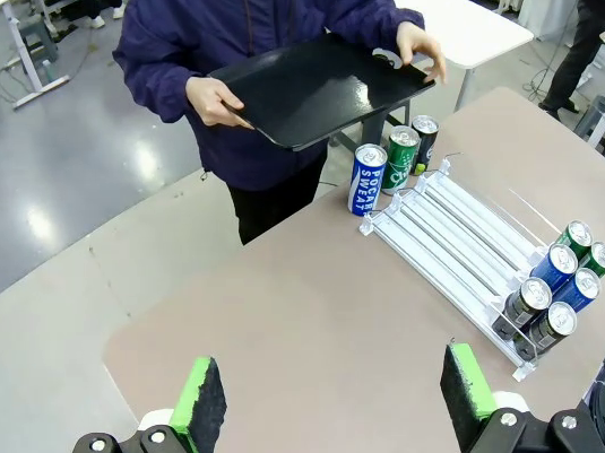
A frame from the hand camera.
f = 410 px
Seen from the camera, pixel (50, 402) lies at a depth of 1.283 m.
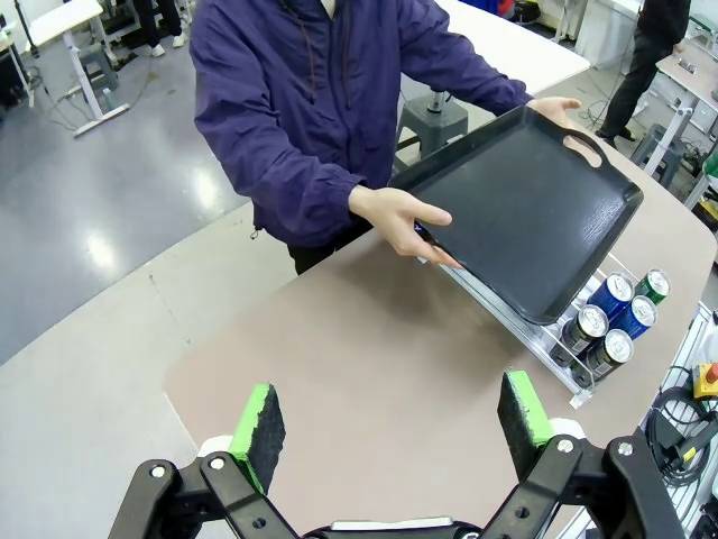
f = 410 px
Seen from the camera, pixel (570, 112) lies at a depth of 2.527 m.
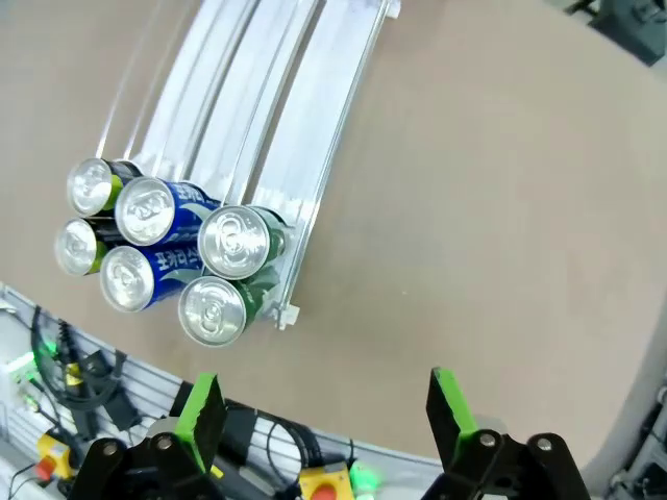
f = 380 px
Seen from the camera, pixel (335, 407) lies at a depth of 0.409 m.
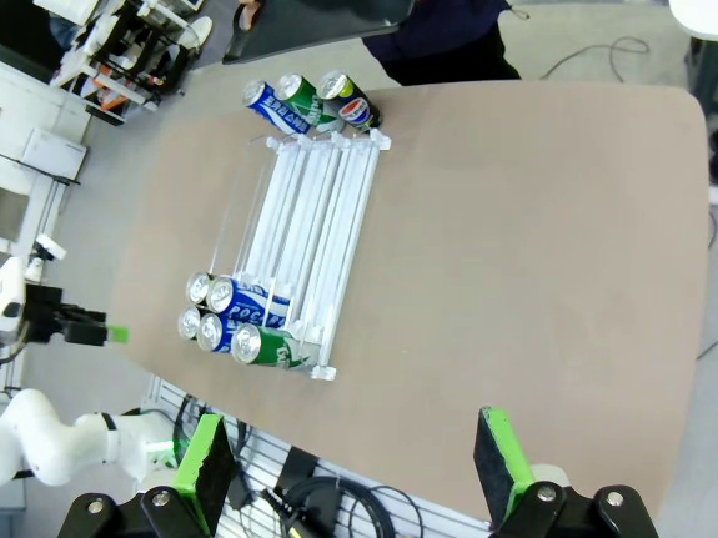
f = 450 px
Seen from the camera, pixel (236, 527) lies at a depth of 0.846 m.
